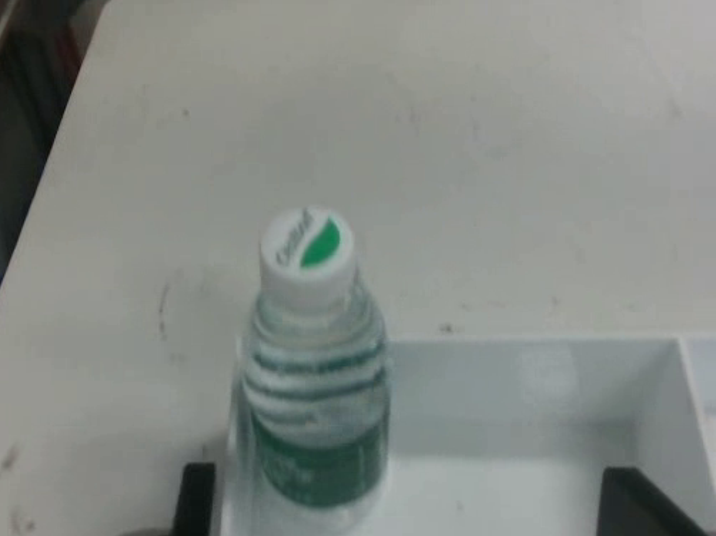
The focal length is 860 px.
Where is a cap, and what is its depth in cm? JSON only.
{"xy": [308, 264], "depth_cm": 27.9}
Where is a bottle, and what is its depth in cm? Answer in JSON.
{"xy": [314, 381], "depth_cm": 32.1}
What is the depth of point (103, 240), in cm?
54.8
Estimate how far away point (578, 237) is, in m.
0.511
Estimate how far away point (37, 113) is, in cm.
102.3
